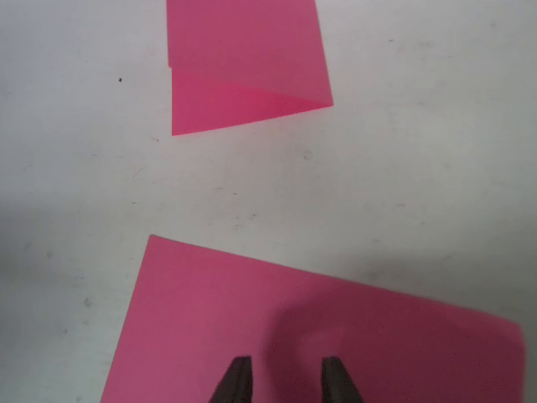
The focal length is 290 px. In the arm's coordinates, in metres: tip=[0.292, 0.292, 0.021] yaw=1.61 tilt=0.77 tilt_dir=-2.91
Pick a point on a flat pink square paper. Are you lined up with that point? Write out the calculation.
Flat pink square paper: pixel (191, 308)
Spot straight below the gripper: (292, 361)
Gap right in the image ~ -0.043 m
Gap up in the image ~ 0.017 m
Image right, in the arm's axes = (cos(yaw), sin(yaw)) = (cos(1.61), sin(1.61)) = (-0.039, 0.999)
Image up, in the arm's axes = (-sin(yaw), cos(yaw)) = (-0.999, -0.039)
Move = gap right * image right + gap up * image up = -0.043 * (-0.039, 0.999) + 0.017 * (-0.999, -0.039) = (-0.015, -0.044) m
New position = tip + move = (0.292, 0.292) + (-0.015, -0.044) = (0.277, 0.248) m
Length of the move = sqrt((-0.015)**2 + (-0.044)**2) = 0.046 m
Lined up (within 0.02 m)? 0.046 >= 0.02, so no
